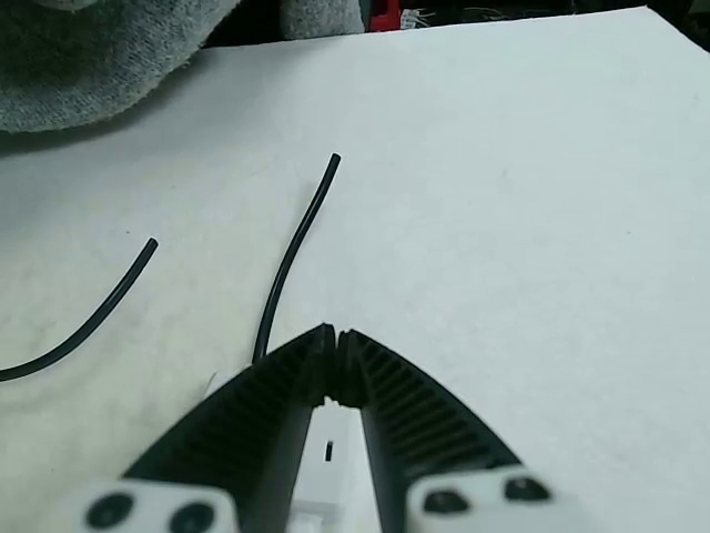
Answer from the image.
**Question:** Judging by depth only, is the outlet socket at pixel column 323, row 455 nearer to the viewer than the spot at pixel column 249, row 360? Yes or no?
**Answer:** yes

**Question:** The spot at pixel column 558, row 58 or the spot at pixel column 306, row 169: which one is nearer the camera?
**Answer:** spot at pixel column 306, row 169

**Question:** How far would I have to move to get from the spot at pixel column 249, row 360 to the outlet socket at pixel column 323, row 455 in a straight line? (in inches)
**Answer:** 2.2

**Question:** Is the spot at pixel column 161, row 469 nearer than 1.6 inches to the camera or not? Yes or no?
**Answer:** no

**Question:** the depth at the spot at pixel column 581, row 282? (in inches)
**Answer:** 9.5

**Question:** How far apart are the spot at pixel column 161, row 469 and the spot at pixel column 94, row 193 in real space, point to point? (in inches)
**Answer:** 8.8

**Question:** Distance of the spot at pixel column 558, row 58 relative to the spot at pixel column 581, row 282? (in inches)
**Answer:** 7.7

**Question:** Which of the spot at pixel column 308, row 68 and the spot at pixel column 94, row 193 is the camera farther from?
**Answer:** spot at pixel column 308, row 68

